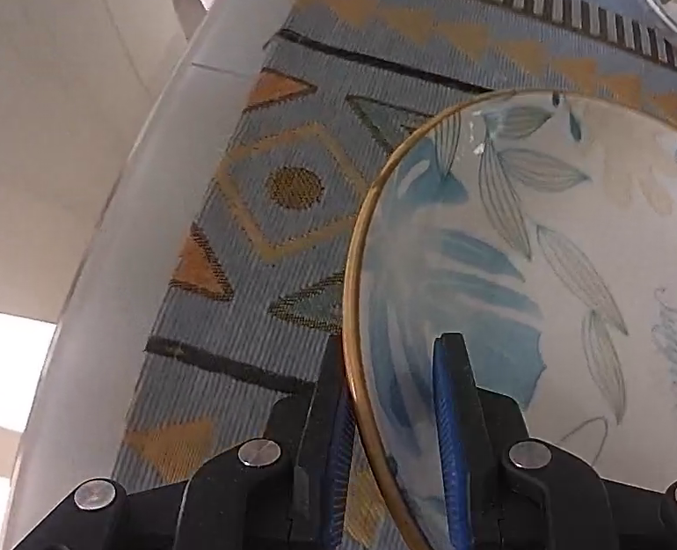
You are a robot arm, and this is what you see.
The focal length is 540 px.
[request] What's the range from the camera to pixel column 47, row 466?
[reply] Roughly 5.6 in.
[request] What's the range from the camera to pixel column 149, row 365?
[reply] Roughly 6.2 in.
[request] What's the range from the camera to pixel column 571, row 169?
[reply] Roughly 6.9 in.
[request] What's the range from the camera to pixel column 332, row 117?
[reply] Roughly 7.6 in.
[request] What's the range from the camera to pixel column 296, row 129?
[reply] Roughly 7.5 in.
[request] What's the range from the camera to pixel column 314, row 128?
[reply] Roughly 7.5 in.
